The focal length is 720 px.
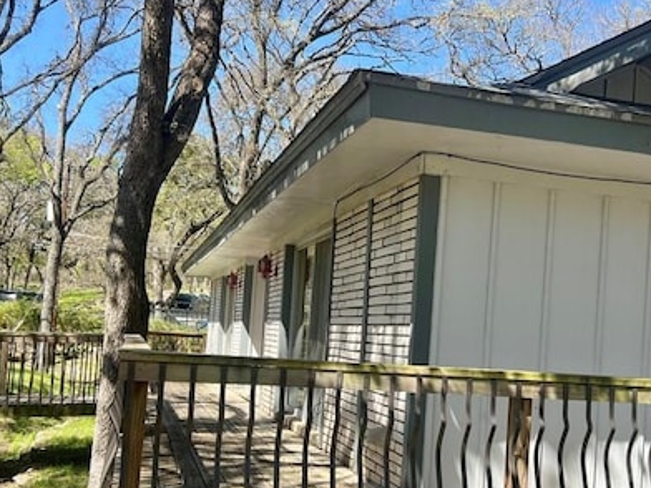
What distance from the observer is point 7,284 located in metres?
56.8

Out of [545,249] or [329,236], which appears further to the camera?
[329,236]

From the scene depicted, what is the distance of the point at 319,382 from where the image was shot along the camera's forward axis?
3.09 meters

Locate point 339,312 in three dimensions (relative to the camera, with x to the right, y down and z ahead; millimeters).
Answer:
(133, 641, 6643)

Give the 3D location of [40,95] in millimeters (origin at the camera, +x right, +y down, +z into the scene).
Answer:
(-7282, -3775, 19370)

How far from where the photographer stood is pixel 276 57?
19.3 meters

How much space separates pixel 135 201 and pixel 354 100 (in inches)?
115

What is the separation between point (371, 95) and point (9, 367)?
7.89 meters

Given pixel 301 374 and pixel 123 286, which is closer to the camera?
pixel 301 374

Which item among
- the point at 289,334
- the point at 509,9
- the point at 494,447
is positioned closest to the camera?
the point at 494,447

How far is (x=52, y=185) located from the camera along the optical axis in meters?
20.4

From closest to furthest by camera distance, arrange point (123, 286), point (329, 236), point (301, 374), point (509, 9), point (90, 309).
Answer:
point (301, 374), point (123, 286), point (329, 236), point (509, 9), point (90, 309)

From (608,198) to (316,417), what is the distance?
3755 millimetres

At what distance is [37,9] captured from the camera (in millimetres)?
16249

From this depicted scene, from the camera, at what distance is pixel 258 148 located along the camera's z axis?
63.6ft

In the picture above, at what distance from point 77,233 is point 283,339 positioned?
2869 centimetres

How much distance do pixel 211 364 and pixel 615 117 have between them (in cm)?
256

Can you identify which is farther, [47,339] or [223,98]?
[223,98]

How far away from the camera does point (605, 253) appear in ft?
15.7

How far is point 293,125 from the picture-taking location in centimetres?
1940

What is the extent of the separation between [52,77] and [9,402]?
11.7m

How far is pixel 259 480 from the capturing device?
522 cm

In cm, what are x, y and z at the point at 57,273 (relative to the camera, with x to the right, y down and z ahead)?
(-708, 80, 1959)
